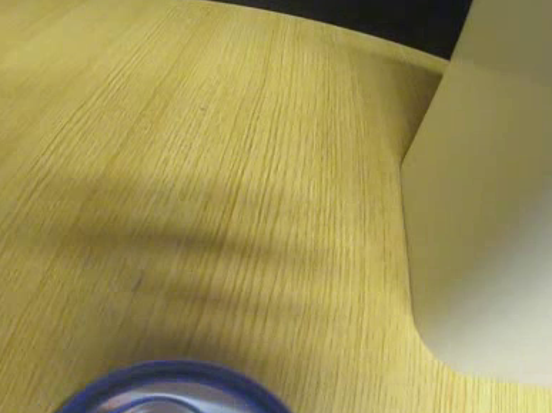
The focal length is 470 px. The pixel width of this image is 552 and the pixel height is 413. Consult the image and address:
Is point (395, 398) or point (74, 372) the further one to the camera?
point (395, 398)

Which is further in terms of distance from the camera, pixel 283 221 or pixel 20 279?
pixel 283 221

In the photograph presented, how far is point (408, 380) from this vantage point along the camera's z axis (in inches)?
8.44

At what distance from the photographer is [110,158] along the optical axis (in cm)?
27.8

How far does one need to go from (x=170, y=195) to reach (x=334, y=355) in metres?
0.139

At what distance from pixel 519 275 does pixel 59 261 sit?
0.222 meters

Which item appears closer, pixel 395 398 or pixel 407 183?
pixel 395 398

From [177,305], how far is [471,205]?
15.4 cm

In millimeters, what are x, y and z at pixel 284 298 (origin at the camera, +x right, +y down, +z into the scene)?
(5, 53, 233)

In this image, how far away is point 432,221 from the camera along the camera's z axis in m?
0.250

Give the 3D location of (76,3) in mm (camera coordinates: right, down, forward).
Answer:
(-206, -275, 443)

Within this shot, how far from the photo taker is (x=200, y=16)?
1.489ft

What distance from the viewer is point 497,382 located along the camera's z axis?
22.6 cm

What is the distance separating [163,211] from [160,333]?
86 mm

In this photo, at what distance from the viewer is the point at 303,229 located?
0.887ft

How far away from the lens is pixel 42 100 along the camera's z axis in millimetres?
309

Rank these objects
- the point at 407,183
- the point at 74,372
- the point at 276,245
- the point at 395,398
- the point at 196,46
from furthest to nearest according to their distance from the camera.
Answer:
the point at 196,46, the point at 407,183, the point at 276,245, the point at 395,398, the point at 74,372

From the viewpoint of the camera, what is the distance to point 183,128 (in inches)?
12.33

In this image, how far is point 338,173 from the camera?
31.4cm

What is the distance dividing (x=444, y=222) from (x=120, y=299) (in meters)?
0.174

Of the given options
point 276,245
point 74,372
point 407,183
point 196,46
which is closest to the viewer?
point 74,372

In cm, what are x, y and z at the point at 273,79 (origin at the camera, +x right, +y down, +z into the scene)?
(0.2, -12.5, 38.4)

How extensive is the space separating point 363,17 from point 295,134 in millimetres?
251
